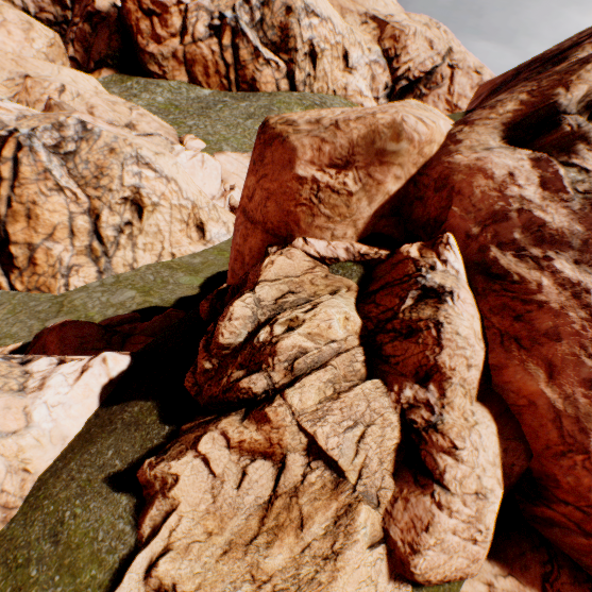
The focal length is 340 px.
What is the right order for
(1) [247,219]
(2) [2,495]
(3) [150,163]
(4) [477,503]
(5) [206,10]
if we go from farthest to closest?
(5) [206,10] > (3) [150,163] > (1) [247,219] > (2) [2,495] > (4) [477,503]

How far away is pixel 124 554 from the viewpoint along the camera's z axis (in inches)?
182

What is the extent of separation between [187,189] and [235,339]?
59.7 feet

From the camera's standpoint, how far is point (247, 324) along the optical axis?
580 centimetres

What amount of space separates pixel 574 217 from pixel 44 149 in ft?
70.6

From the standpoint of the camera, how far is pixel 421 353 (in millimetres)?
5589

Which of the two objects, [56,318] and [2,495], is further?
[56,318]

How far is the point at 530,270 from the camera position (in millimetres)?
5813

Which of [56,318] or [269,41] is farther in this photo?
[269,41]

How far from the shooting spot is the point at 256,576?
4433mm

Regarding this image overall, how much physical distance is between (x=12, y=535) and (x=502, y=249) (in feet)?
30.6

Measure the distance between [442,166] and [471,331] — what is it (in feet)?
10.6

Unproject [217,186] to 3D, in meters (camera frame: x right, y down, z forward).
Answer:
(-6.37, -8.69, 27.41)

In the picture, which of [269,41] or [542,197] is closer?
[542,197]

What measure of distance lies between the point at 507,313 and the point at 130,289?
668 inches

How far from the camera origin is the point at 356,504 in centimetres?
492

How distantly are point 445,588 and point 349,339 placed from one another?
12.9 feet

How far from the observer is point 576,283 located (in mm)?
5477

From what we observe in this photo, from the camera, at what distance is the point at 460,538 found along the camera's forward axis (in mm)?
4814

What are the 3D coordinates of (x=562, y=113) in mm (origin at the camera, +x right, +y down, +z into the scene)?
(4738, -3238, 6497)

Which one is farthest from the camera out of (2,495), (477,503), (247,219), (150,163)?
(150,163)

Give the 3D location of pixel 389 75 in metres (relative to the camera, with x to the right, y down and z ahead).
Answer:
(16.98, -40.27, 65.71)

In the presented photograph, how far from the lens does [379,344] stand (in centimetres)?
609
